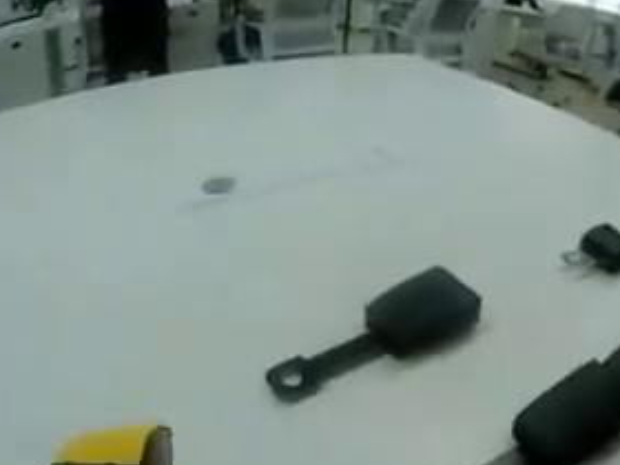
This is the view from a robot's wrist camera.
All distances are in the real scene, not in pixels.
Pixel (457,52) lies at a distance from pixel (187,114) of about 2.671 m.
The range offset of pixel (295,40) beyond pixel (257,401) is 2.155 m.
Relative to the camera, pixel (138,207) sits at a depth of 0.482 m.
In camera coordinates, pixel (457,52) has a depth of 2.899 m.
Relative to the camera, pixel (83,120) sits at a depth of 0.736 m.
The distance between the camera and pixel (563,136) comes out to 0.680 m.
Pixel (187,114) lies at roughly 0.735 m from the camera.
